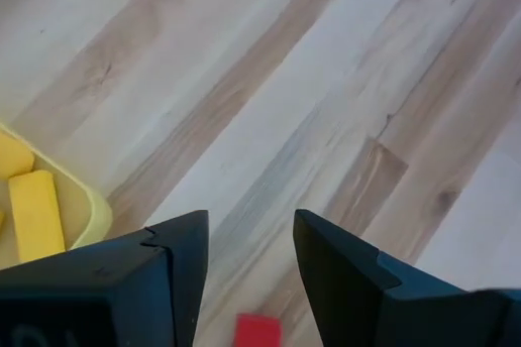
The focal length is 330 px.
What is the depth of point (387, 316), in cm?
5.6
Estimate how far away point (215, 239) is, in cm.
24.1
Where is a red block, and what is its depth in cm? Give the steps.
Pixel: (256, 327)
Edges: (236, 330), (281, 330)
Apparent span = 281 - 236 = 45 px
Real span ~ 3.1 cm
Distance from the camera = focal length * real span / apparent span = 330 * 3.1 / 45 = 22.7 cm
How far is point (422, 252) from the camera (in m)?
0.24
